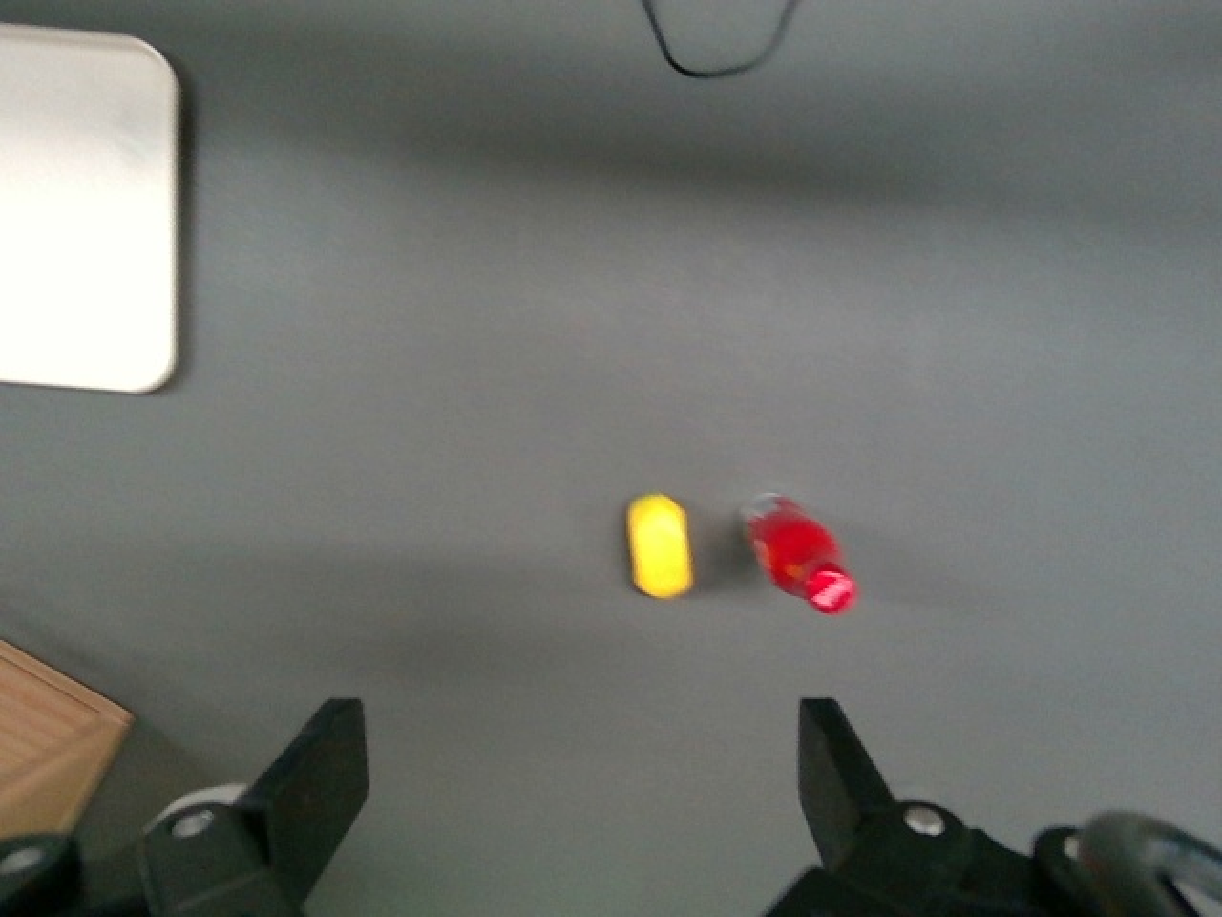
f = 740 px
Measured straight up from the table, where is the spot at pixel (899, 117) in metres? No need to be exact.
~0.00 metres
